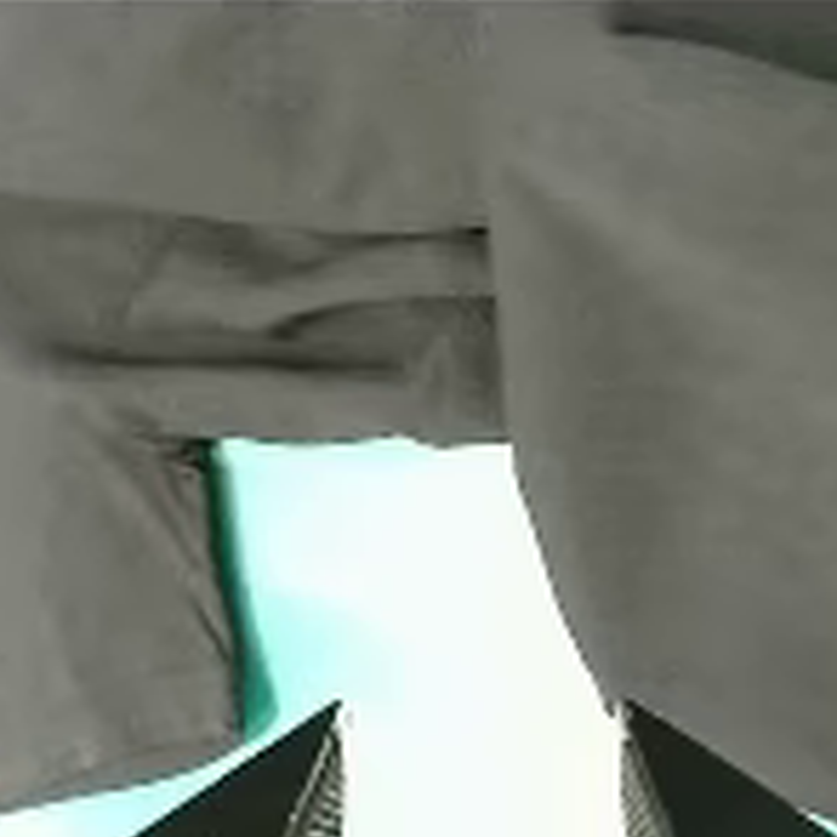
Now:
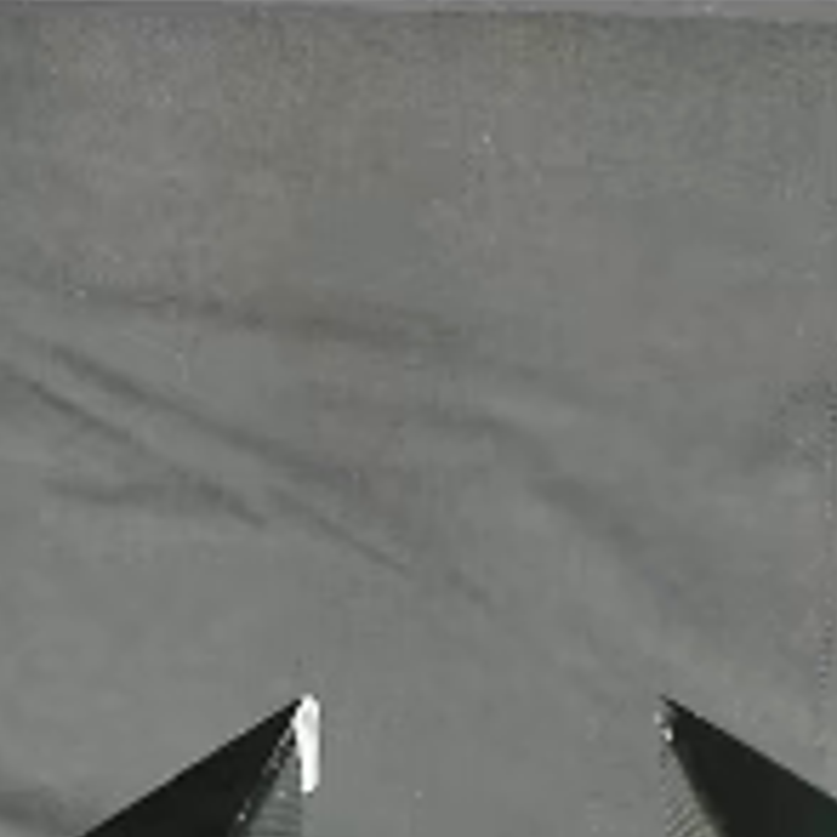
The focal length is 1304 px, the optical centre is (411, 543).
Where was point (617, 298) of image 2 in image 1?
out of view
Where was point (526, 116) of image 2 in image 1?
out of view
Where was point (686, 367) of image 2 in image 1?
out of view
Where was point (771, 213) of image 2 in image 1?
out of view
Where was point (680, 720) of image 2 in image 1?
on the gripper
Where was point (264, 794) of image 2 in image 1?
on the gripper
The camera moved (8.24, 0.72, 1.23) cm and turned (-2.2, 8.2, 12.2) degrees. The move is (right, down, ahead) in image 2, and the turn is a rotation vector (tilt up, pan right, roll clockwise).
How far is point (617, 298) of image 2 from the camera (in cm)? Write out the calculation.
Match in image 1: out of view, so can't triangulate
Depth by eye ≈ 28.5 cm
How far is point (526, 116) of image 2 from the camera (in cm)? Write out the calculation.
Match in image 1: out of view, so can't triangulate
Depth by eye ≈ 27.7 cm
